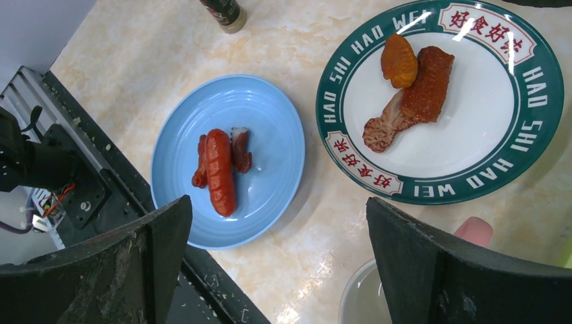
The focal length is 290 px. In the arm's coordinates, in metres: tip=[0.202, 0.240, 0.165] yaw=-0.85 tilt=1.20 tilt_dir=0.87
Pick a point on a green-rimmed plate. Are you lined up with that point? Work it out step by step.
Green-rimmed plate: pixel (453, 158)
Spot straight below the gripper: (337, 228)
Gap right in the image ≈ 0.109 m
Gap up in the image ≈ 0.056 m
Image right, in the arm's axes = (cos(yaw), sin(yaw)) = (cos(-0.85), sin(-0.85)) = (0.660, -0.751)
Image up, in the arm's axes = (-sin(yaw), cos(yaw)) = (0.751, 0.660)
Move = gap right * image right + gap up * image up = 0.109 * (0.660, -0.751) + 0.056 * (0.751, 0.660) = (0.114, -0.045) m
Goal = tip + move = (0.202, 0.240) + (0.114, -0.045) = (0.316, 0.195) m
Length of the move = sqrt(0.114^2 + (-0.045)^2) = 0.123 m
Lined up (within 0.02 m)? 0.123 >= 0.02, so no
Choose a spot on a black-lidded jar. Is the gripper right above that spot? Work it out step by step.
Black-lidded jar: pixel (229, 13)
Spot straight below the gripper: (337, 228)
Gap right in the image ≈ -0.116 m
Gap up in the image ≈ 0.267 m
Image right, in the arm's axes = (cos(yaw), sin(yaw)) = (cos(-0.85), sin(-0.85)) = (0.660, -0.751)
Image up, in the arm's axes = (-sin(yaw), cos(yaw)) = (0.751, 0.660)
Move = gap right * image right + gap up * image up = -0.116 * (0.660, -0.751) + 0.267 * (0.751, 0.660) = (0.124, 0.263) m
Goal = tip + move = (0.202, 0.240) + (0.124, 0.263) = (0.326, 0.503) m
Length of the move = sqrt(0.124^2 + 0.263^2) = 0.291 m
Lined up (within 0.02 m)? 0.291 >= 0.02, so no
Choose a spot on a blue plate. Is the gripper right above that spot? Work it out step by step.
Blue plate: pixel (237, 101)
Spot straight below the gripper: (337, 228)
Gap right in the image ≈ -0.111 m
Gap up in the image ≈ 0.152 m
Image right, in the arm's axes = (cos(yaw), sin(yaw)) = (cos(-0.85), sin(-0.85)) = (0.660, -0.751)
Image up, in the arm's axes = (-sin(yaw), cos(yaw)) = (0.751, 0.660)
Move = gap right * image right + gap up * image up = -0.111 * (0.660, -0.751) + 0.152 * (0.751, 0.660) = (0.041, 0.184) m
Goal = tip + move = (0.202, 0.240) + (0.041, 0.184) = (0.243, 0.424) m
Length of the move = sqrt(0.041^2 + 0.184^2) = 0.189 m
Lined up (within 0.02 m)? 0.189 >= 0.02, so no
